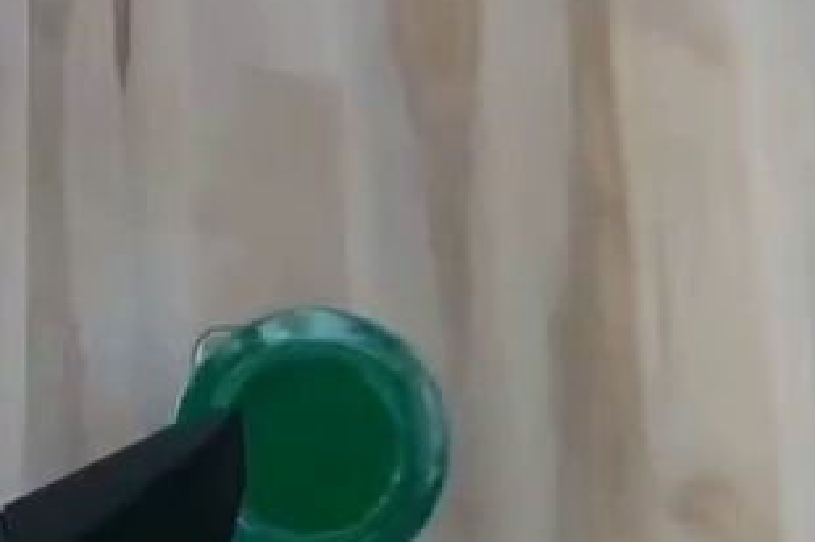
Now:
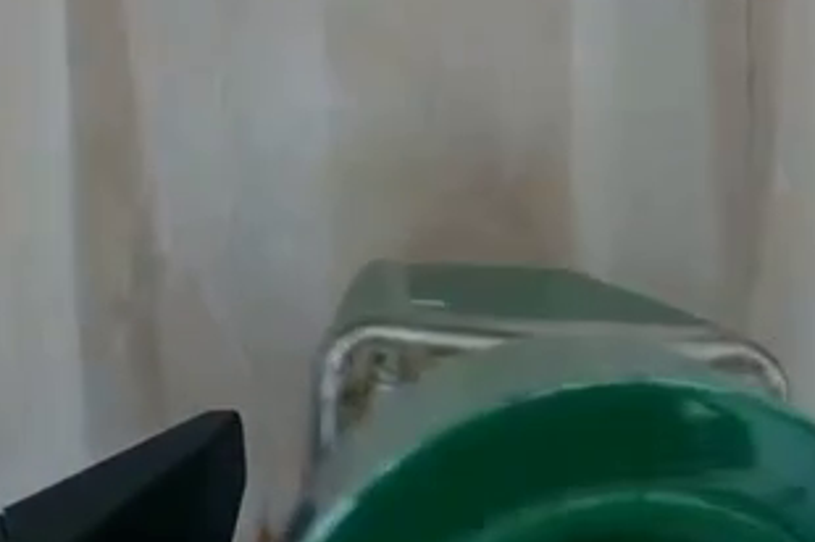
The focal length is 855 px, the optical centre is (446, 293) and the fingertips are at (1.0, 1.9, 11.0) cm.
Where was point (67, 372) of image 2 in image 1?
[14, 435]
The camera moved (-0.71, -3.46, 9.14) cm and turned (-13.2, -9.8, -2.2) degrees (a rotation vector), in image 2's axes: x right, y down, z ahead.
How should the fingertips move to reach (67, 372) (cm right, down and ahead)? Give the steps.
Match in image 1: (14, 435)
Lens distortion: small
Without the rotation = (14, 435) rotated by (13.2, 9.8, 2.2) degrees = (187, 221)
Parallax in y = 221 − 372 = -151 px
Pixels from centre = 221 − 293 = -72 px
Depth = (focal length × move down − pixels from centre × move ahead) ÷ parallax = (855 × (-3.46) − (-72) × 9.14) ÷ (-151) = (-2958.3 − (-658.08)) ÷ (-151) = -2300.22 ÷ (-151) = 15.2 cm
Right of the camera = (x − centre x) × depth ÷ focal length = (67 − 446) × 15.2 ÷ 855 = -6.7 cm
Down from the camera = (y − centre y) × depth ÷ focal length = (372 − 293) × 15.2 ÷ 855 = 1.4 cm
From the fingertips = (right, down, depth) − fingertips = (-6.7, 1.4, 15.2) − (1.0, 1.9, 11.0) = (-7.7, -0.5, 4.2) cm
Between the fingers? no
